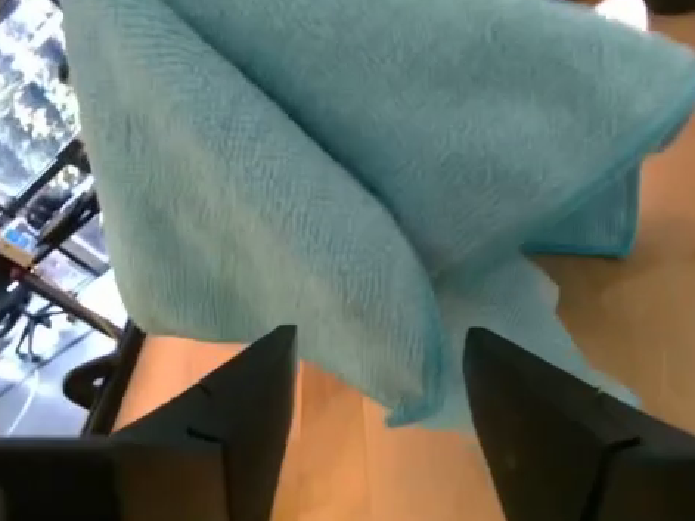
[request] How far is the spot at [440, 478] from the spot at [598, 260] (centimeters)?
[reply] Straight-line distance, the spot at [440, 478] to the spot at [598, 260]: 13.5 cm.
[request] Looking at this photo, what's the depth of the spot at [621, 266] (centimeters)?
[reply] The spot at [621, 266] appears at a camera distance of 23.4 cm.
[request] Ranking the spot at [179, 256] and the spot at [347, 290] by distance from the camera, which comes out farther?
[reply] Between the spot at [347, 290] and the spot at [179, 256], the one that lies farther from the camera is the spot at [179, 256].
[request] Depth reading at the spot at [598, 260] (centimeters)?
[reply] In this image, the depth of the spot at [598, 260] is roughly 24.5 cm.
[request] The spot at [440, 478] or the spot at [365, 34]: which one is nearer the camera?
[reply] Measured from the camera, the closer of the spot at [440, 478] and the spot at [365, 34] is the spot at [365, 34].
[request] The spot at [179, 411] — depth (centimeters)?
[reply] Seen from the camera, the spot at [179, 411] lies at a depth of 6.5 cm.
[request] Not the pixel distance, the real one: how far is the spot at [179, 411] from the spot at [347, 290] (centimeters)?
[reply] The distance separating the spot at [179, 411] and the spot at [347, 290] is roughly 7.1 cm.
